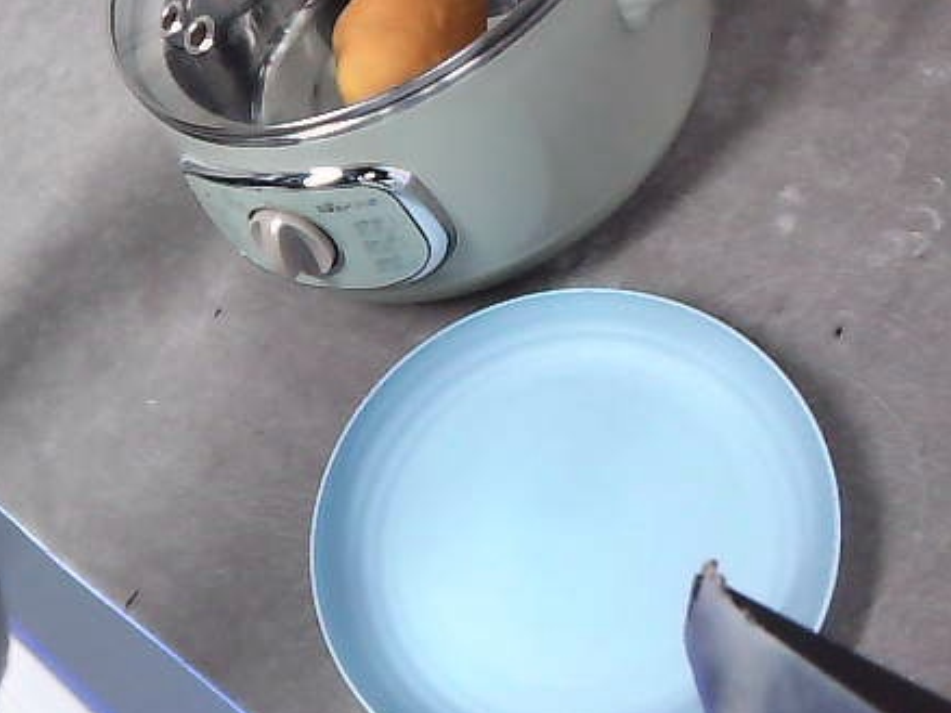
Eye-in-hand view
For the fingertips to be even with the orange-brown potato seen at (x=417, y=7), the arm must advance 325 millimetres.
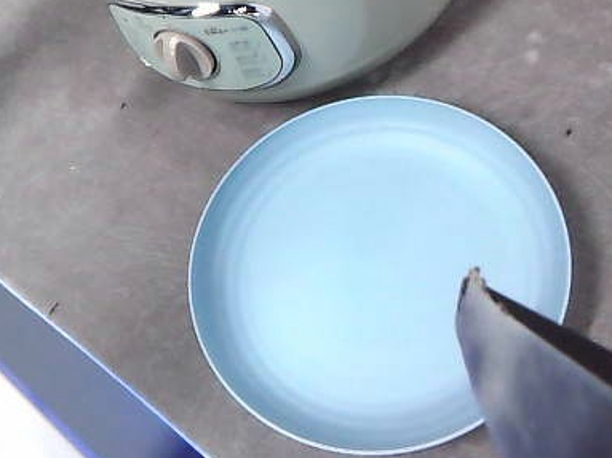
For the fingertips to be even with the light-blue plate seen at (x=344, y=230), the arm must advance 257 millimetres.
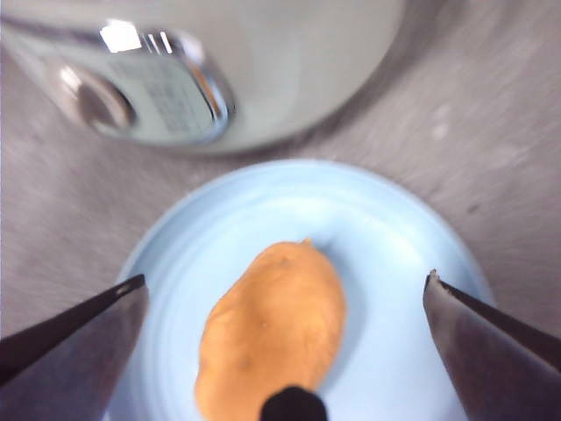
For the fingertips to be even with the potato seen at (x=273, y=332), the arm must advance 23 millimetres.
